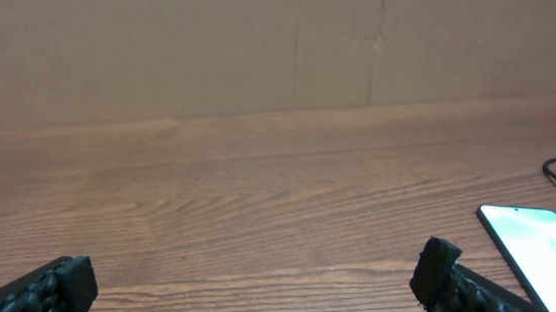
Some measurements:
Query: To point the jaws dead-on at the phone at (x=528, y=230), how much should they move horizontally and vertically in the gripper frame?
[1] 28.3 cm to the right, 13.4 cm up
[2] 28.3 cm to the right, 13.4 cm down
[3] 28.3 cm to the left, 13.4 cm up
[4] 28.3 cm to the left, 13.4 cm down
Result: 2
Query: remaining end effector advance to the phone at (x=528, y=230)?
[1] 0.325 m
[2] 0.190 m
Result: 2
